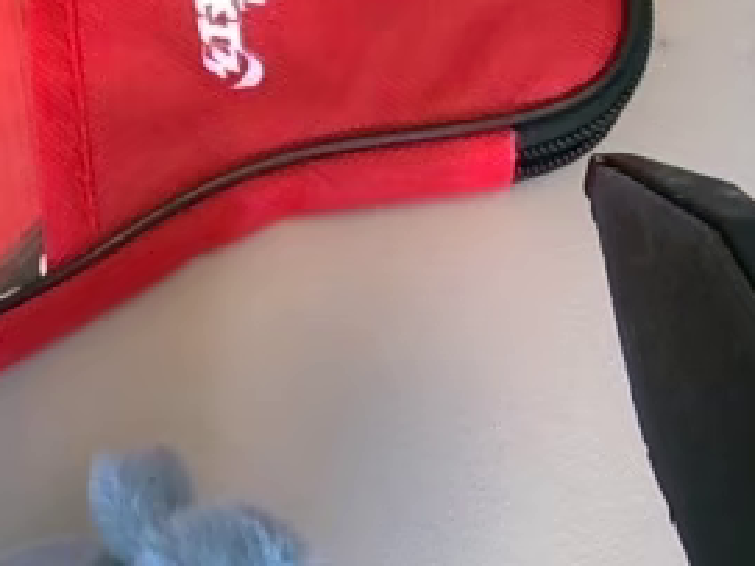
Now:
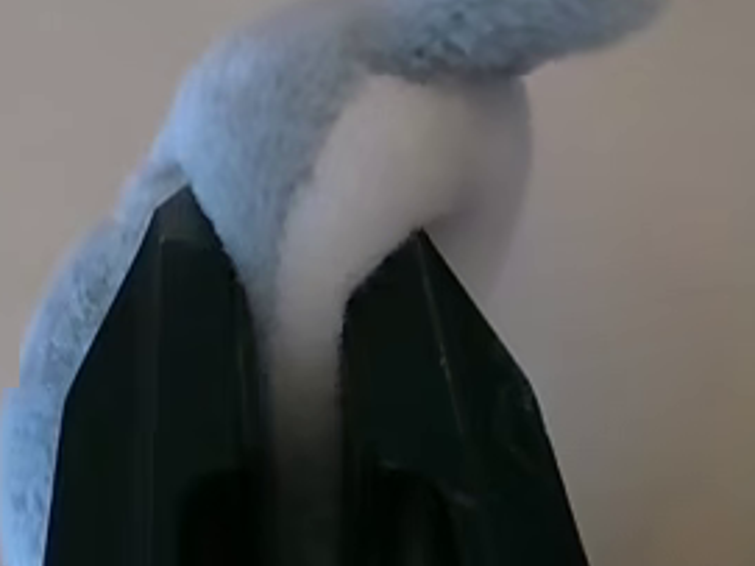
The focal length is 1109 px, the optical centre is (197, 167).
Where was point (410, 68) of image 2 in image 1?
out of view
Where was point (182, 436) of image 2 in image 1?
on the gripper
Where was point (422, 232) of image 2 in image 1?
on the gripper
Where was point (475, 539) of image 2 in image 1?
on the gripper
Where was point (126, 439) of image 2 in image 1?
on the gripper
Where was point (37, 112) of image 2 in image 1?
out of view
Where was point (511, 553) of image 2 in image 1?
on the gripper
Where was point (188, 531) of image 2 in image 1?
on the gripper
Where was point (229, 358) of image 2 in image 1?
on the gripper
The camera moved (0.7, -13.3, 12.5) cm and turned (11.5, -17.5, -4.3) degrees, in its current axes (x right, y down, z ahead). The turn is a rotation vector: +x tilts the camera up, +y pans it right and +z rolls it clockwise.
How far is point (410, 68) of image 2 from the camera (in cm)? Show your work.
Same point in image 1: out of view, so can't triangulate
Estimated depth: about 10.8 cm
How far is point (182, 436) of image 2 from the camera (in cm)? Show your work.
Same point in image 1: it moves with the camera, so can't triangulate
Estimated depth: about 8.4 cm
